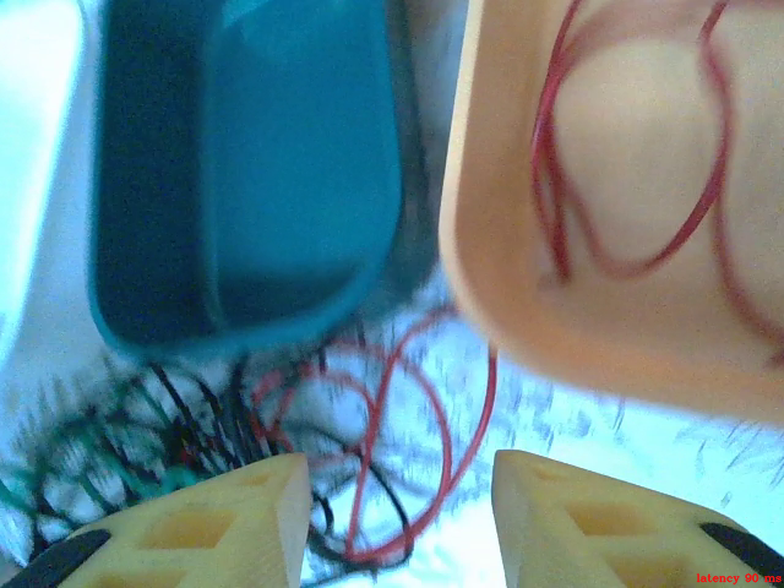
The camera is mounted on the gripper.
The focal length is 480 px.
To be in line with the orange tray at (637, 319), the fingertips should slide 9.0 centimetres to the right.
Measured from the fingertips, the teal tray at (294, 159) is 21.2 centimetres away.
